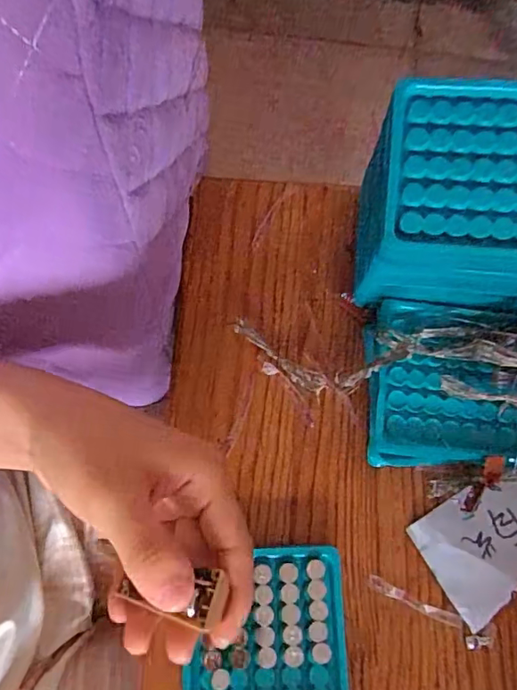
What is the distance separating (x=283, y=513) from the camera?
32.2 centimetres

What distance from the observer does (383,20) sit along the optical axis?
112.4 centimetres

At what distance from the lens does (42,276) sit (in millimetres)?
234

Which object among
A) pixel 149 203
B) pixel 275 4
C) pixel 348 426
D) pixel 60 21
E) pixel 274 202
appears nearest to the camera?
pixel 60 21

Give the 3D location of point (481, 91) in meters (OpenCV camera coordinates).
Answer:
(0.115, -0.128, 0.295)

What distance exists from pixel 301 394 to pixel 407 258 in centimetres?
10.8

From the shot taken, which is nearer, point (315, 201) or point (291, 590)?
point (291, 590)

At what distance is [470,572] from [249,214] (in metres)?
0.28

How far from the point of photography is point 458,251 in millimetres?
281

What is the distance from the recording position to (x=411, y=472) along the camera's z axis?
0.33 metres

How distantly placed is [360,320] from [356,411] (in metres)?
0.06

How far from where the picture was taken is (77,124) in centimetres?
17.8

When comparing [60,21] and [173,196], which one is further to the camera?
[173,196]

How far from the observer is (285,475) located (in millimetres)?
330

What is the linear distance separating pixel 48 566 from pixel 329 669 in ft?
0.65

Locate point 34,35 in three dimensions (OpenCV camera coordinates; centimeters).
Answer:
(-6.1, -8.2, 14.9)

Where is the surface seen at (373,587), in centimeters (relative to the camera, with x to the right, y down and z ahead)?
(7.1, 15.0, 30.8)

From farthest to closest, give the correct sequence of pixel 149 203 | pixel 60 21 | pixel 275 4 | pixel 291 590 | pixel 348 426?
pixel 275 4 → pixel 348 426 → pixel 291 590 → pixel 149 203 → pixel 60 21

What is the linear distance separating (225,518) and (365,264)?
17.9 cm

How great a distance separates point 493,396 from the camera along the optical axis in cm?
31.3

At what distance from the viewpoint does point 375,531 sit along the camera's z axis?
320 mm

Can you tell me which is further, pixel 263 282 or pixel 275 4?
pixel 275 4

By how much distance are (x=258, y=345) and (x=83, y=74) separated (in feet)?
0.66
